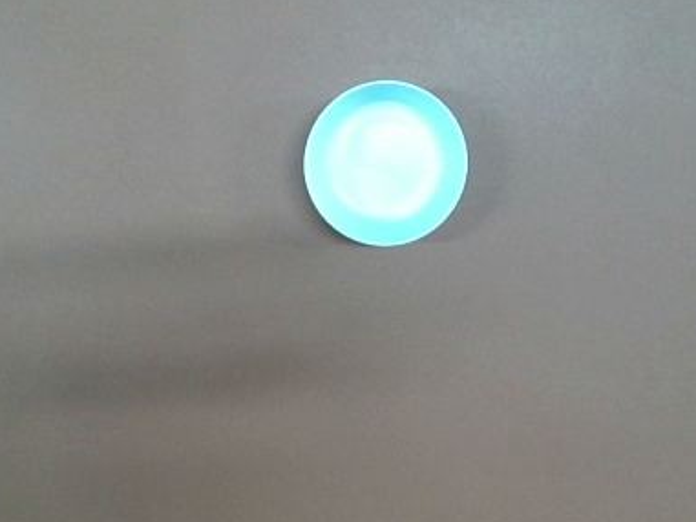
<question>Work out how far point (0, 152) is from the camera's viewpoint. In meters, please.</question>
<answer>About 0.583 m from the camera.</answer>
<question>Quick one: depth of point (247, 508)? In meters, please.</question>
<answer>Looks like 0.632 m.</answer>
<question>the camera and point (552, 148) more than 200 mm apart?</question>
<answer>Yes.</answer>
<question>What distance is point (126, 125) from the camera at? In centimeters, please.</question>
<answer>That's 57.5 cm.</answer>
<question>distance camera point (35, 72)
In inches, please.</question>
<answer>22.5 in from the camera.</answer>
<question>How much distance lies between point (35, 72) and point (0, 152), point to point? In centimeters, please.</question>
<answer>Just about 7.2 cm.</answer>
